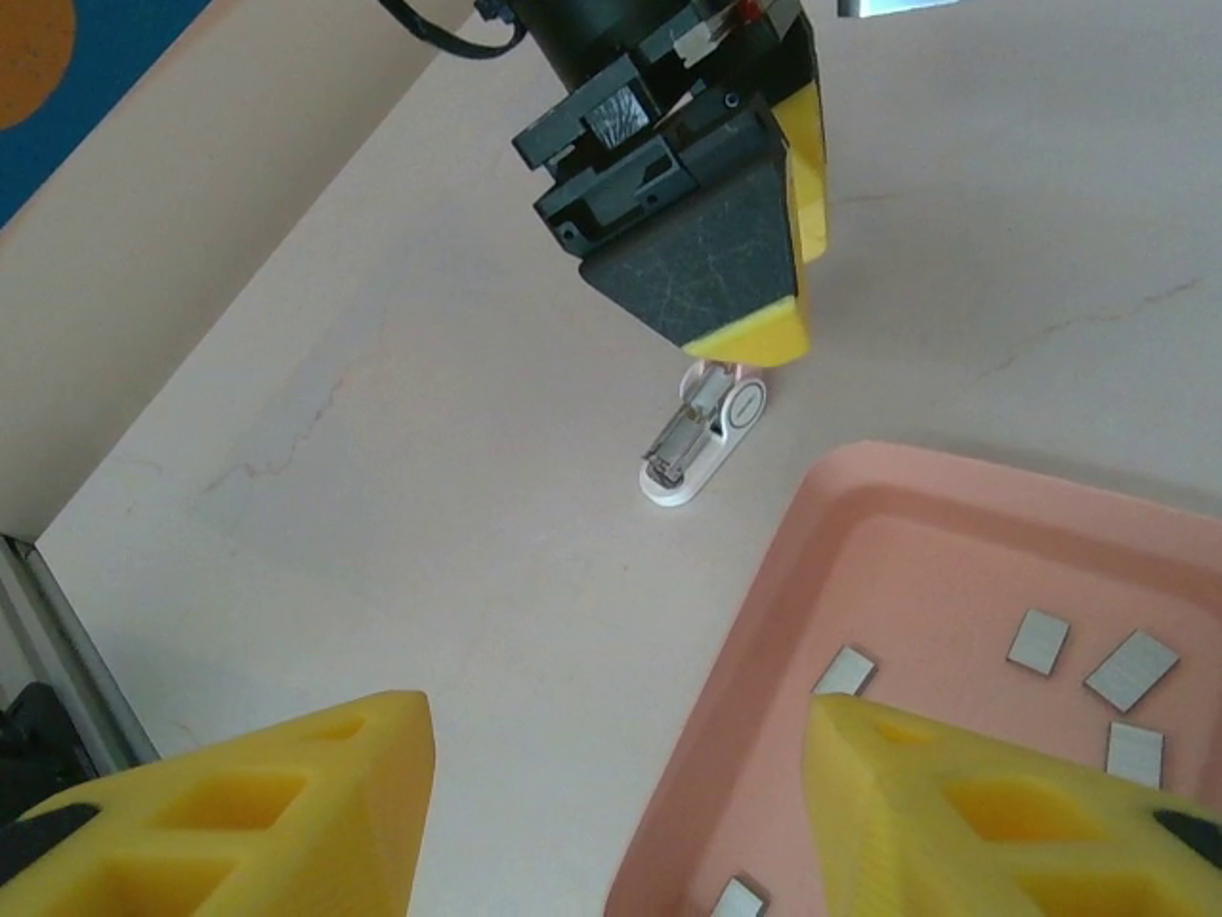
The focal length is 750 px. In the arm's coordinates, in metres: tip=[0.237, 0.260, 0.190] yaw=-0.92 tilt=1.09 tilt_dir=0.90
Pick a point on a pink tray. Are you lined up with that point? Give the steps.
Pink tray: at (909, 554)
Spot straight below the gripper: (862, 852)
Offset right in the image ≈ 0.032 m
Offset up in the image ≈ 0.092 m
Image right, in the arm's axes = (cos(yaw), sin(yaw)) = (cos(-0.92), sin(-0.92)) = (0.606, -0.796)
Image up, in the arm's axes = (-sin(yaw), cos(yaw)) = (0.796, 0.606)
Move = offset right × image right + offset up × image up = 0.032 × (0.606, -0.796) + 0.092 × (0.796, 0.606) = (0.093, 0.030) m
New position = tip + move = (0.237, 0.260) + (0.093, 0.030) = (0.330, 0.290) m
Length of the move = √(0.093² + 0.030²) = 0.098 m
Lined up (within 0.02 m)? 0.098 ≥ 0.02, so no
